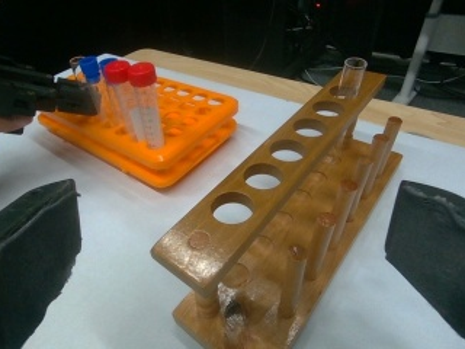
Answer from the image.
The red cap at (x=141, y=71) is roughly 0.02 metres across.
